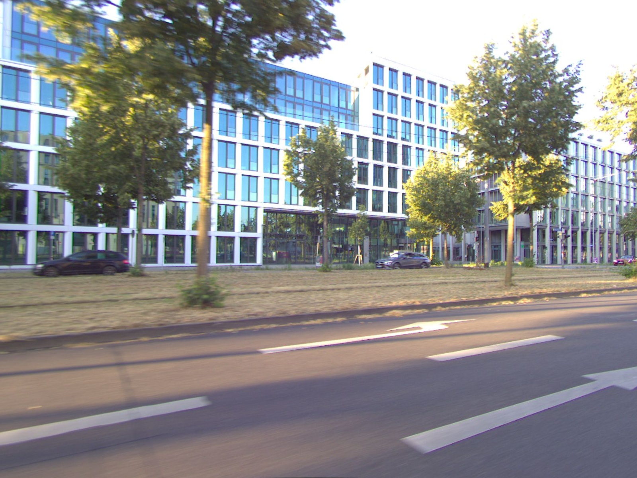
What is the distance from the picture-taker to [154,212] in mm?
40141

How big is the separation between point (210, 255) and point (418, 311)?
120ft

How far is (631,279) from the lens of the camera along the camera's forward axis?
52.2 feet

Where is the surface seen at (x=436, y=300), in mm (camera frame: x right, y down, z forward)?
(2859, 1423, 9502)

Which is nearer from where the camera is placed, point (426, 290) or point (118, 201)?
point (426, 290)

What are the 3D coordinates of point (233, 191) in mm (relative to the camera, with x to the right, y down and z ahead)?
(-9604, -5091, 44127)

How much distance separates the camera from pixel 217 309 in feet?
24.6

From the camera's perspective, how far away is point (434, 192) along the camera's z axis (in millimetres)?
26900

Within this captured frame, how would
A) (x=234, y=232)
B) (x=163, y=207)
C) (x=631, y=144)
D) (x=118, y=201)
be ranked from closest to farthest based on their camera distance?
(x=631, y=144) → (x=118, y=201) → (x=163, y=207) → (x=234, y=232)

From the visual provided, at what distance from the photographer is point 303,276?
17.2 m

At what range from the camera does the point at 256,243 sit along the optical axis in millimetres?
45394

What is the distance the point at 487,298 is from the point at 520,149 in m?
5.01

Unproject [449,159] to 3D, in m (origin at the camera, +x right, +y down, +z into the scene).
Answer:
(9.06, -5.32, 27.31)

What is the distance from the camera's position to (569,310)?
30.1 feet

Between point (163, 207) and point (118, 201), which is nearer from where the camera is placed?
point (118, 201)

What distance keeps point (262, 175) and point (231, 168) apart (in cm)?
367

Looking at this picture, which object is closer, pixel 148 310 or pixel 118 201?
pixel 148 310

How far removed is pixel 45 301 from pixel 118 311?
3.49 metres

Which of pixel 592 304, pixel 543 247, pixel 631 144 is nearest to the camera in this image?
pixel 592 304

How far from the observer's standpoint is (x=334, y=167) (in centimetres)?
2126

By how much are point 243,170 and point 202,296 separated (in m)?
38.3

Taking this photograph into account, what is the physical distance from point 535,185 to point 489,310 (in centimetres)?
636

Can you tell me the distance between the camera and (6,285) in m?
12.8
